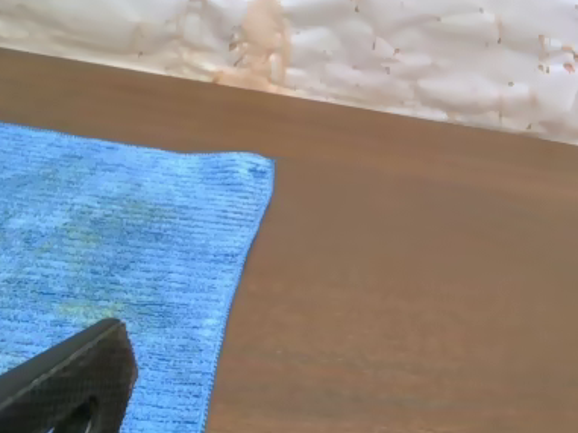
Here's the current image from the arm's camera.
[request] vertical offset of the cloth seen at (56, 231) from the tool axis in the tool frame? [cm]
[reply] Move the gripper 11.6 cm down.
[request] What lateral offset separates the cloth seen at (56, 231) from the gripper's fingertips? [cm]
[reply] From here, 22.1 cm to the left.
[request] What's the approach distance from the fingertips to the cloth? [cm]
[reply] 19.7 cm from the fingertips.
